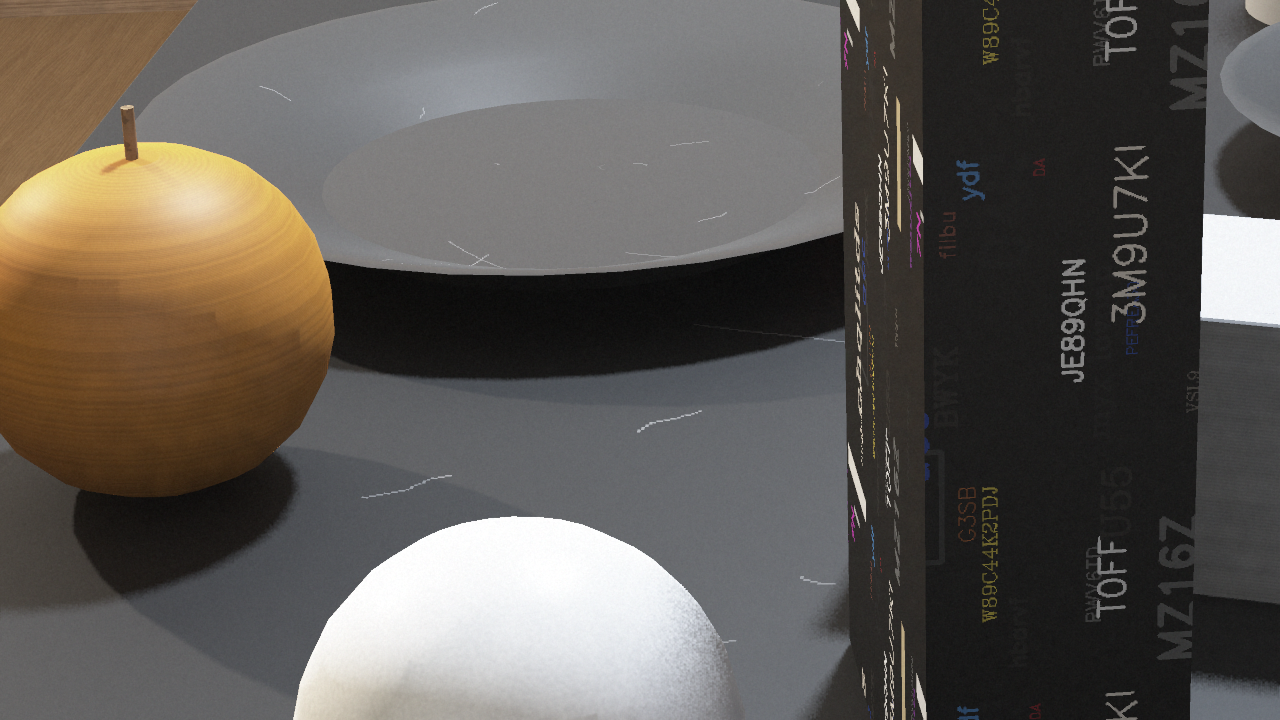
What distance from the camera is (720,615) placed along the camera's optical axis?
0.625 meters

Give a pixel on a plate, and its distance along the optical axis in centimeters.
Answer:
(537, 135), 85.8 centimeters

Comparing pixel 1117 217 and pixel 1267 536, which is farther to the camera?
pixel 1267 536

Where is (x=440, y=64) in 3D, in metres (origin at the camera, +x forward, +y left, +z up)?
(0.890, 0.051, 0.075)

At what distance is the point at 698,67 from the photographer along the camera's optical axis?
886mm

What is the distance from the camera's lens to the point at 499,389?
72.3 cm

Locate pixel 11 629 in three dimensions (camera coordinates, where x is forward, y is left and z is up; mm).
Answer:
(630, 113, -48)

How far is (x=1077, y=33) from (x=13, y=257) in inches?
9.92

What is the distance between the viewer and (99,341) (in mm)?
642

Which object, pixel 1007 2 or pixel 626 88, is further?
pixel 626 88

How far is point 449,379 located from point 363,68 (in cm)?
17.5

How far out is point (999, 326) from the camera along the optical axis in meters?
0.487

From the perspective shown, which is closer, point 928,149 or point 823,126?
point 928,149

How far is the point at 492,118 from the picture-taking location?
2.857ft

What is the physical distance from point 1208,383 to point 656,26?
320 millimetres

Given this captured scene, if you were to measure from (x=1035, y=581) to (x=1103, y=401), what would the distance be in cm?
2.9

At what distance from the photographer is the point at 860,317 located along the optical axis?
0.565 metres

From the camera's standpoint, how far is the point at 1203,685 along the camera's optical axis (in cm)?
59.4
